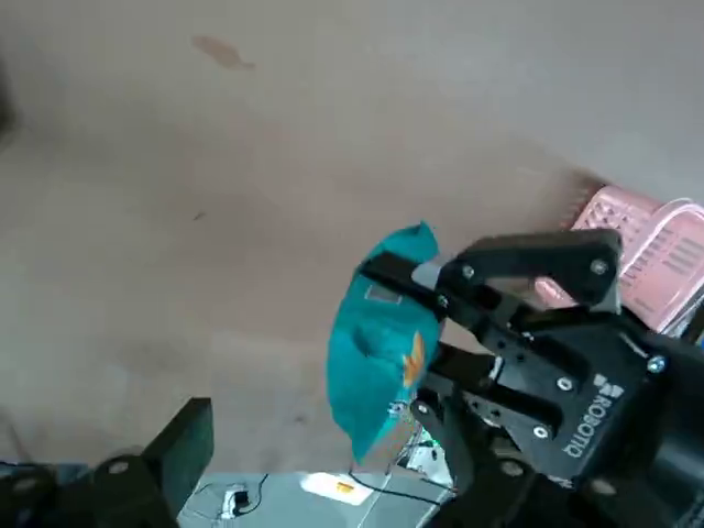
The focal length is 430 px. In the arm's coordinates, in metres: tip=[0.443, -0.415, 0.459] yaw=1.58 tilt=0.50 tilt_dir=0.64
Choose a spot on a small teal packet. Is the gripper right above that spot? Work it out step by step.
Small teal packet: pixel (385, 336)
Going straight down, the gripper lands at: (241, 138)
Offset right in the image ≈ 0.027 m
Offset up in the image ≈ 0.012 m (as if seen from straight overhead; perspective puts the point's pixel below the landing spot)
Image right, in the arm's axes = (cos(yaw), sin(yaw)) = (cos(1.58), sin(1.58)) = (-0.009, 1.000)
Image up, in the arm's axes = (-sin(yaw), cos(yaw)) = (-1.000, -0.009)
Move = offset right × image right + offset up × image up = 0.027 × (-0.009, 1.000) + 0.012 × (-1.000, -0.009) = (-0.012, 0.027) m
Target = tip + move = (0.443, -0.415) + (-0.012, 0.027) = (0.431, -0.388) m
Length of the move = √((-0.012)² + 0.027²) = 0.030 m
Lined up (within 0.02 m)? 0.030 ≥ 0.02, so no
